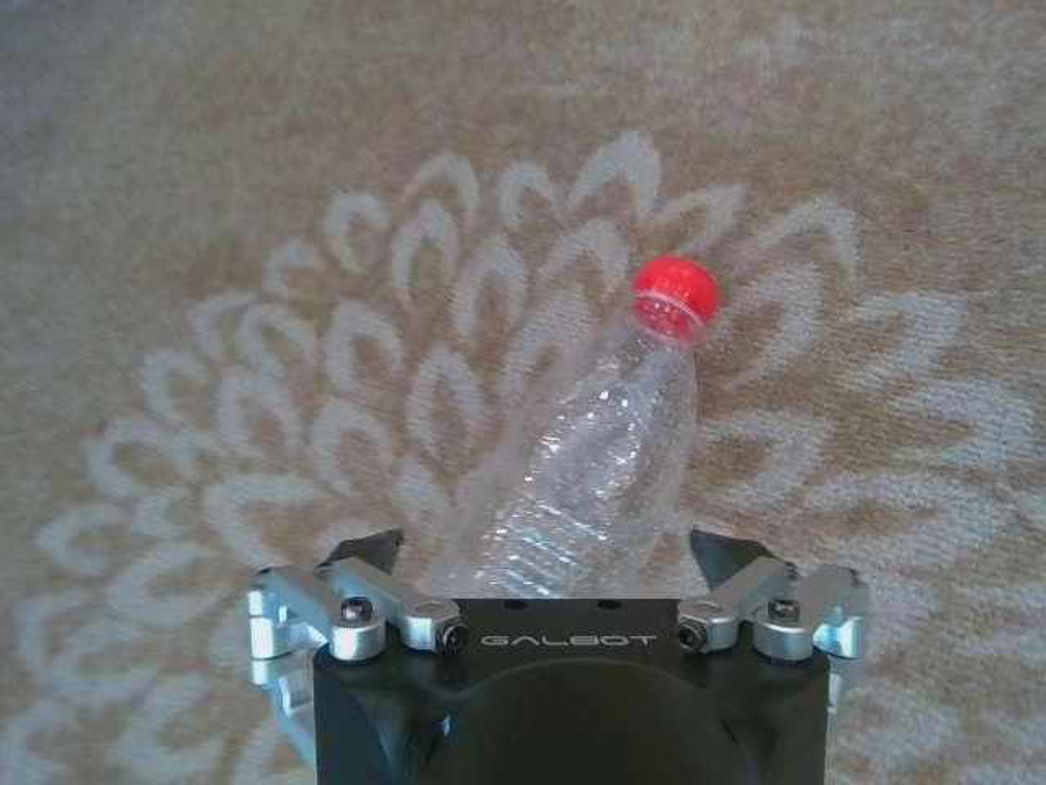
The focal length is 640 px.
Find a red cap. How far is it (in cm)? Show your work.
Position in the image: (680, 278)
Edges: (643, 266), (718, 301)
Apparent size = √((718 − 643)² + (301 − 266)²) = 83 px
Actual size ≈ 3.1 cm
Distance = focal length × actual size ÷ apparent size = 640 × 3.1 ÷ 83 = 23.9 cm
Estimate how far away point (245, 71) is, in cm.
42.4
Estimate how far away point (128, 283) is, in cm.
37.4
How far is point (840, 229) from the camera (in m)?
0.271
